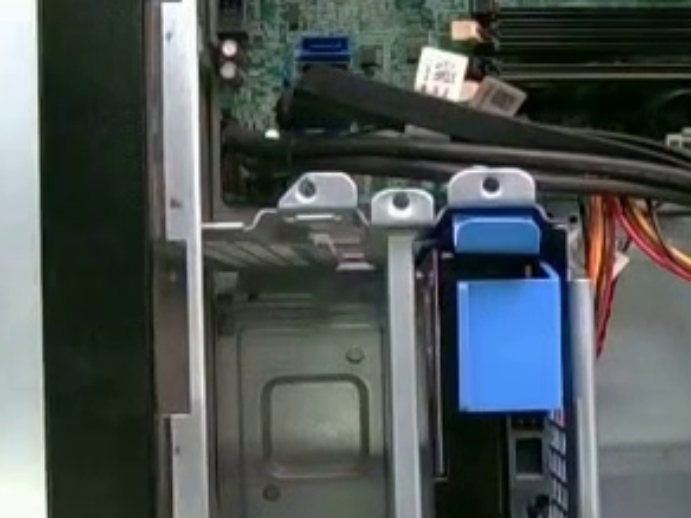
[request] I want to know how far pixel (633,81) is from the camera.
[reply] 29.7 centimetres
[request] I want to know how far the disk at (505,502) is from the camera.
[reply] 18.4 centimetres
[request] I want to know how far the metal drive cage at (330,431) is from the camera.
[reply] 33.5 centimetres
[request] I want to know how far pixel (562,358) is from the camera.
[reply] 19.1 centimetres
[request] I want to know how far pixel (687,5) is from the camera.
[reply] 32.6 centimetres
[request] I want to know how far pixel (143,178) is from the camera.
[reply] 17.1 centimetres
